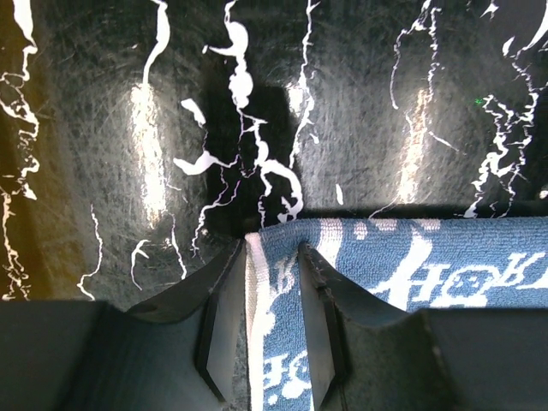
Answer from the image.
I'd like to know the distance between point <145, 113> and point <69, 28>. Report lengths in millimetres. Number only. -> 34
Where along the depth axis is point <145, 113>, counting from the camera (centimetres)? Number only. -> 12.3
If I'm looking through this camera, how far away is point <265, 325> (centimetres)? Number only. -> 16.2
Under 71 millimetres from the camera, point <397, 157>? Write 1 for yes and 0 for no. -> 0
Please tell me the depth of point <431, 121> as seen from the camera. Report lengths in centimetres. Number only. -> 13.7
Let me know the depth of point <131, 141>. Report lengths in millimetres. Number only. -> 126
